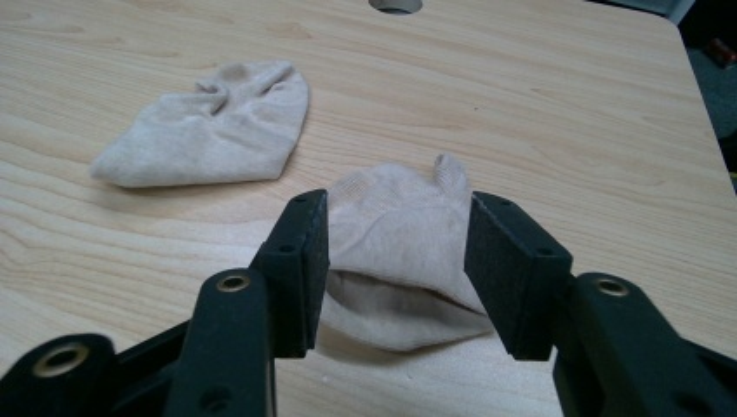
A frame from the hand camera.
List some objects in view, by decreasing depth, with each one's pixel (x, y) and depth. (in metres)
- beige sock: [242, 122]; 0.209 m
- beige sock: [397, 280]; 0.143 m

